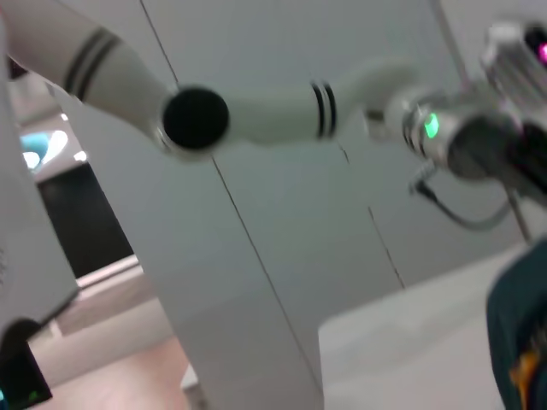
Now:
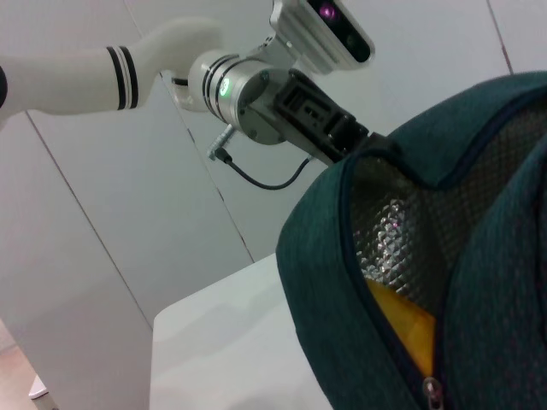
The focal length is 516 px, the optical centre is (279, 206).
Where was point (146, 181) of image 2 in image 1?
[301, 195]
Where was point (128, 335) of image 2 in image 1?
[274, 340]
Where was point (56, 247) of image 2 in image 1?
[217, 251]
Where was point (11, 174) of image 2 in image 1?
[185, 183]
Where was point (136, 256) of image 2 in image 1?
[286, 266]
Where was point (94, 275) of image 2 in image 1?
[247, 280]
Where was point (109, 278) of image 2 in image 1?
[261, 284]
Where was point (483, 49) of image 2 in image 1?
out of view
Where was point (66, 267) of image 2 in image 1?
[224, 270]
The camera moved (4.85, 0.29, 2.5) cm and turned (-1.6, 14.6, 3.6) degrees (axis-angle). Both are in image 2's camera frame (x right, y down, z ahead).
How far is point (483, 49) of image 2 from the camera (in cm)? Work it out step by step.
Same point in image 1: out of view, so can't triangulate
Depth ≈ 70.6 cm
